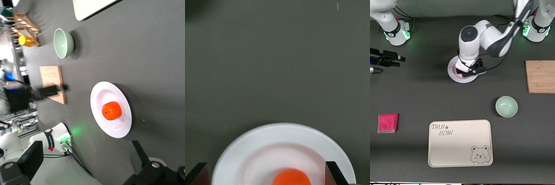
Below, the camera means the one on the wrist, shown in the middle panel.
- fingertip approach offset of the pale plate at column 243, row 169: 15 centimeters
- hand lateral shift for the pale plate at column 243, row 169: 5 centimeters to the left
